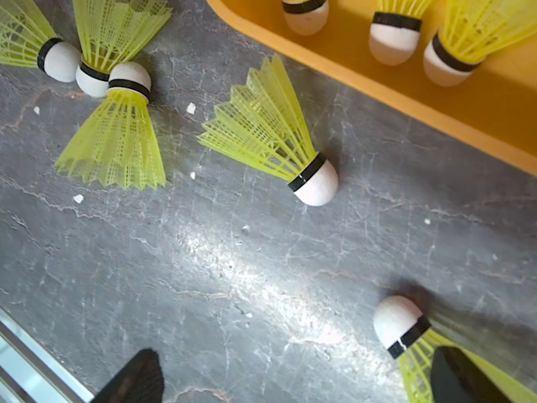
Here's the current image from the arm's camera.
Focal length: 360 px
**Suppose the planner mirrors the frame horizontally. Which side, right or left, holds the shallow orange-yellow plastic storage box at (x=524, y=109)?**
left

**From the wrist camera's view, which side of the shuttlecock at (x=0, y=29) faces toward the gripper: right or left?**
right

